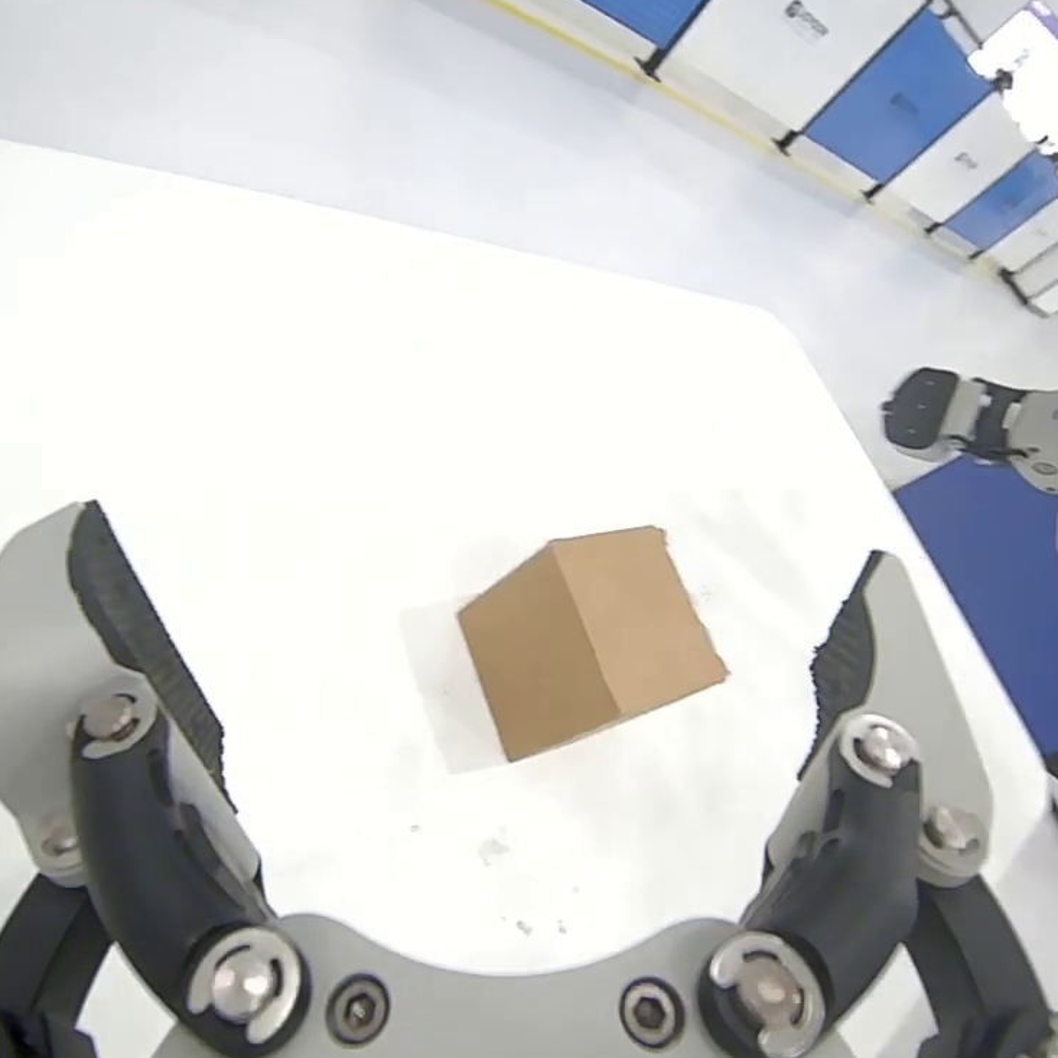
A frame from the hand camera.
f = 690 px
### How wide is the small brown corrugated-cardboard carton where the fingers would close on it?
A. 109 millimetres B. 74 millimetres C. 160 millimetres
A. 109 millimetres

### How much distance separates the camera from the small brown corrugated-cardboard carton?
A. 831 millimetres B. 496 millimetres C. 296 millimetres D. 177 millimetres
C. 296 millimetres

